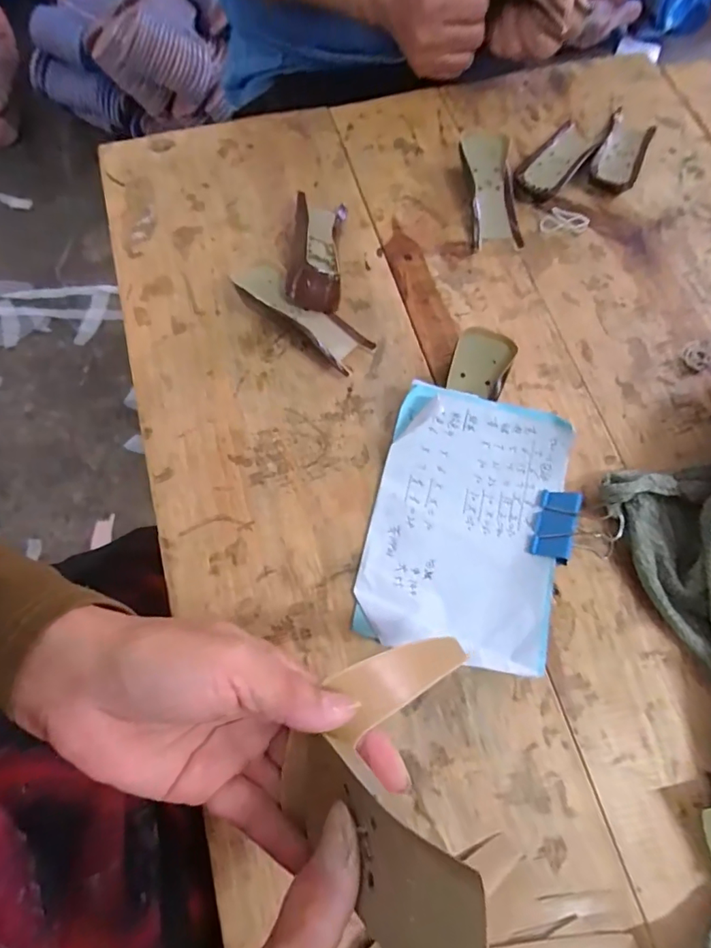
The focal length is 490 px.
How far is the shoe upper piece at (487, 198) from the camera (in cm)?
46.0
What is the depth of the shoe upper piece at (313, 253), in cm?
42.1
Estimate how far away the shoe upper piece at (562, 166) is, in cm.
47.9
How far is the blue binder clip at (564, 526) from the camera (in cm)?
35.1
